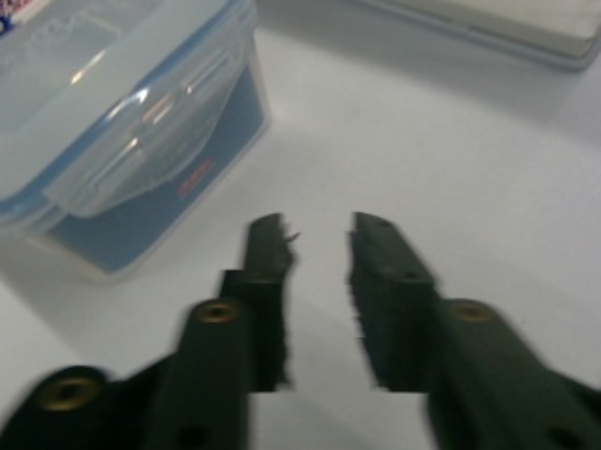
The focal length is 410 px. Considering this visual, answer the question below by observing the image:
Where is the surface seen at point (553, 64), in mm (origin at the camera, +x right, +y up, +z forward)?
(119, 76, 197)

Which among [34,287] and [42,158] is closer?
[42,158]

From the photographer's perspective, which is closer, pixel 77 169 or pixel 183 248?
pixel 77 169

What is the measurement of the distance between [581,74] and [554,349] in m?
0.13

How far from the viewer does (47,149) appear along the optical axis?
119mm

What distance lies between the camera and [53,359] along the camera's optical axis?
16.3cm

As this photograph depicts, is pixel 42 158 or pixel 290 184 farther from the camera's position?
pixel 290 184

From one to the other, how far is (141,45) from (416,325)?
0.402 feet

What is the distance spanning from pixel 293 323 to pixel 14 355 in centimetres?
11.9

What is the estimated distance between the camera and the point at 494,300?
0.499 ft

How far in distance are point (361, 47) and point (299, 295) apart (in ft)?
0.45

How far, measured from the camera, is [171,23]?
0.448ft

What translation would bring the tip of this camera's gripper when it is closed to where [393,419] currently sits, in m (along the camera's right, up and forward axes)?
(0.027, -0.059, 0.026)

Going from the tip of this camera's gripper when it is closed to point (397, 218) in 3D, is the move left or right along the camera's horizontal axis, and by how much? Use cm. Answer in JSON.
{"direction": "right", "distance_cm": 3.6}

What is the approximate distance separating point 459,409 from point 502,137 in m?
0.15

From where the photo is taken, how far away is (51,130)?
4.81 inches

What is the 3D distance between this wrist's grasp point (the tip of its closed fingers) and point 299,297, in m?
0.05

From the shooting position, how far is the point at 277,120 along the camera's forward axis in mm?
202

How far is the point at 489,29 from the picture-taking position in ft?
0.67

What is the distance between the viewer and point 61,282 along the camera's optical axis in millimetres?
177

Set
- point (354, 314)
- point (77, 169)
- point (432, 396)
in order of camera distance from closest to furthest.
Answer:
point (432, 396) → point (77, 169) → point (354, 314)

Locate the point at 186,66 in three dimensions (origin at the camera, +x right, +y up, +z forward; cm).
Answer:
(-3.7, 5.1, 13.0)

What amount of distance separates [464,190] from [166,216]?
126mm

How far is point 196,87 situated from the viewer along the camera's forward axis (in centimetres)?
13.6

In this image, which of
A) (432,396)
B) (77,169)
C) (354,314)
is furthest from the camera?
(354,314)

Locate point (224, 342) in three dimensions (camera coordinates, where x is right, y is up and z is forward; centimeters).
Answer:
(-1.2, -1.9, 6.5)

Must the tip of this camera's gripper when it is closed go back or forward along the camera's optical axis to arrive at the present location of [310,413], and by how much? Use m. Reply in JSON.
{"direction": "forward", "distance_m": 0.029}
